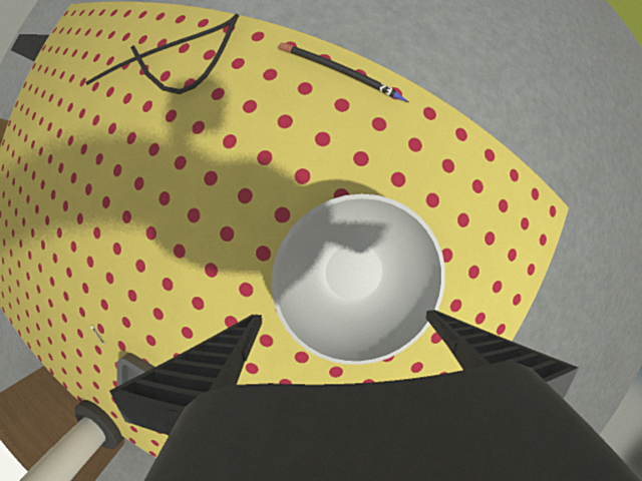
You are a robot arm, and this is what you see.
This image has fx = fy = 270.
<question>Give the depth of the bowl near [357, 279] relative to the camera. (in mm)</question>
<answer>223 millimetres</answer>
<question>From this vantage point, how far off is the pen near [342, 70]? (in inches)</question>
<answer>8.0 inches</answer>
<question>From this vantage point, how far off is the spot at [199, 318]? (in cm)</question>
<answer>23.0 centimetres</answer>
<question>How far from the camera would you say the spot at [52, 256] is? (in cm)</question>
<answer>22.4 centimetres</answer>
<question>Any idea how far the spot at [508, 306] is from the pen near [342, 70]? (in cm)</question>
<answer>28.7 centimetres</answer>
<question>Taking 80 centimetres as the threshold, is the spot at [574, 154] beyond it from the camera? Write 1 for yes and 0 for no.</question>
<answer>1</answer>
